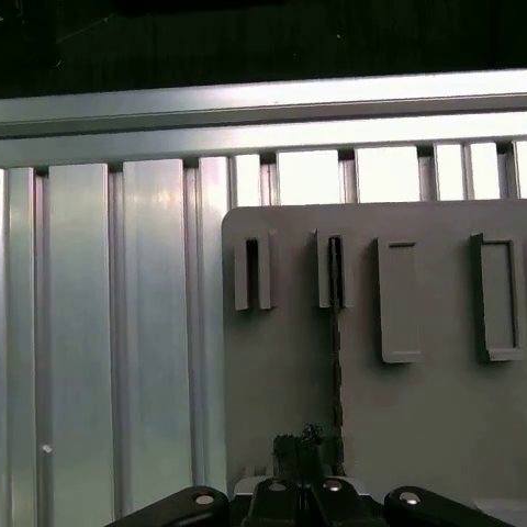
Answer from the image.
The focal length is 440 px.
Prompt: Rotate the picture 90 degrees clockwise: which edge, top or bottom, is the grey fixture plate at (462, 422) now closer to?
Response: bottom

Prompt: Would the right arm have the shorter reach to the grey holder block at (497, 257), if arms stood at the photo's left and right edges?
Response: yes

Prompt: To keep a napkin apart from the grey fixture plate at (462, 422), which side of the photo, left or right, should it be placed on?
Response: left

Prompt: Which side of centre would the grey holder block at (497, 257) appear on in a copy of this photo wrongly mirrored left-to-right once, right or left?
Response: left

